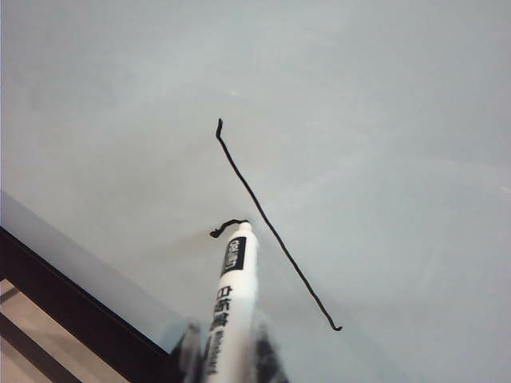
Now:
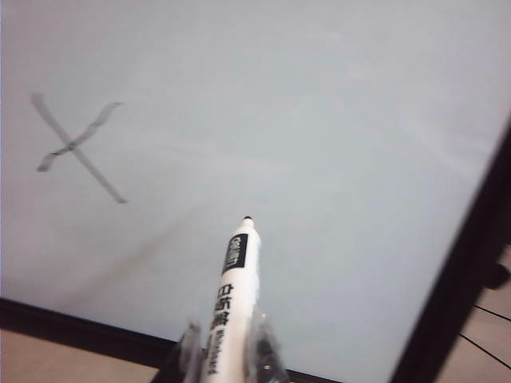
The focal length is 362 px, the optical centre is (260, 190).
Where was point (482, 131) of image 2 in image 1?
out of view
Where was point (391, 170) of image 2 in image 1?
out of view
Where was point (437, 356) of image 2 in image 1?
out of view
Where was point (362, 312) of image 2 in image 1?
out of view
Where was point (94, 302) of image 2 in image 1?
out of view
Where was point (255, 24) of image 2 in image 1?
out of view
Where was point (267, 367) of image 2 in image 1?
on the gripper
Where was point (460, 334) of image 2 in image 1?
out of view
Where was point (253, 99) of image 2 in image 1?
out of view
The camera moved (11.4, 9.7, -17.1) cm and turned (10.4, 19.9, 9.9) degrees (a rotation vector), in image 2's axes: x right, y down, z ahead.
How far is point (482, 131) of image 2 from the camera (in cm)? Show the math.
In image 1: out of view, so can't triangulate
Depth ≈ 28.2 cm
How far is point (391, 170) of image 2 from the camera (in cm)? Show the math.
In image 1: out of view, so can't triangulate
Depth ≈ 30.4 cm
